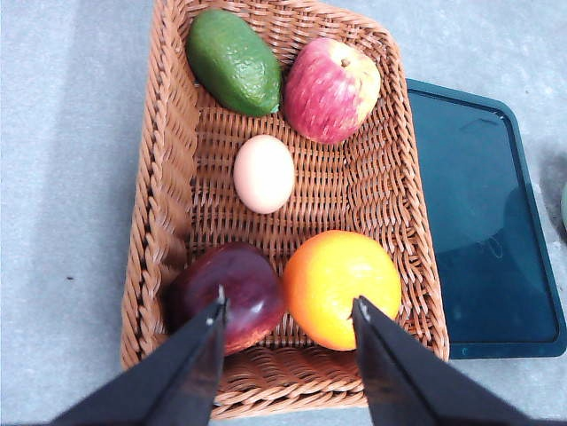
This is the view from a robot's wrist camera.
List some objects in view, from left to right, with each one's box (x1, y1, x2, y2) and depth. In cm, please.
brown wicker basket: [121, 0, 448, 418], 27.7 cm
red apple: [164, 242, 285, 355], 22.2 cm
green avocado: [186, 9, 281, 116], 28.2 cm
egg: [233, 135, 295, 214], 27.5 cm
orange fruit: [283, 231, 401, 351], 24.3 cm
red apple: [284, 38, 381, 144], 28.4 cm
dark teal tray: [408, 80, 567, 359], 37.0 cm

